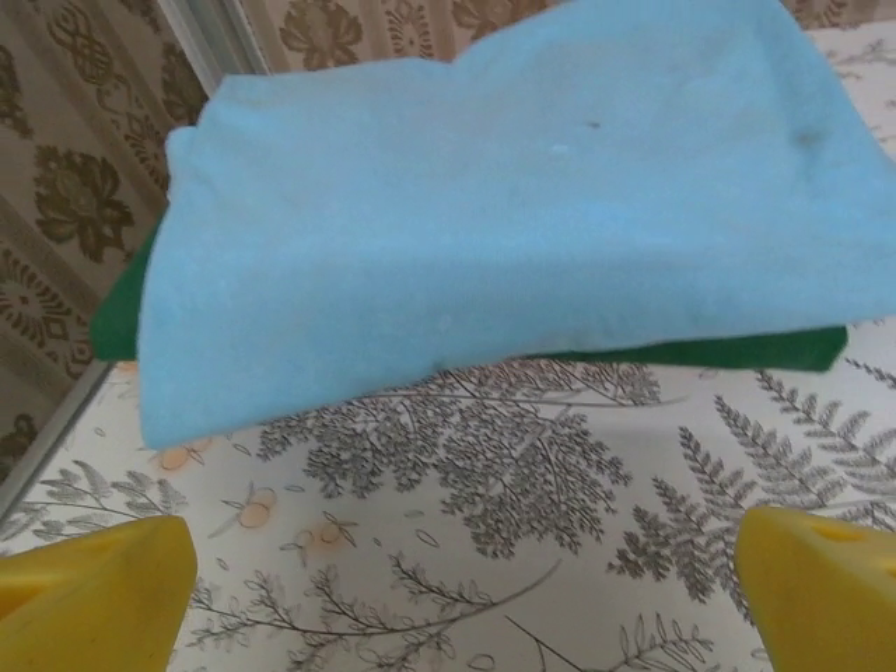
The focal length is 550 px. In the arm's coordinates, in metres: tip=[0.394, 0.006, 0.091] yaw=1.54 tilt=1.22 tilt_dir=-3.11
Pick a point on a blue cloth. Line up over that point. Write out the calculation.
Blue cloth: pixel (630, 174)
Where the gripper would land: (509, 650)
Offset right in the image ≈ 0.056 m
Offset up in the image ≈ 0.120 m
Image right, in the arm's axes = (cos(yaw), sin(yaw)) = (cos(1.54), sin(1.54)) = (0.031, 1.000)
Image up, in the arm's axes = (-sin(yaw), cos(yaw)) = (-1.000, 0.031)
Move = offset right × image right + offset up × image up = 0.056 × (0.031, 1.000) + 0.120 × (-1.000, 0.031) = (-0.118, 0.060) m
Target = tip + move = (0.394, 0.006) + (-0.118, 0.060) = (0.276, 0.066) m
Distance to move = √((-0.118)² + 0.060²) = 0.132 m
Lined up before the move (within 0.02 m)? 0.132 ≥ 0.02, so no
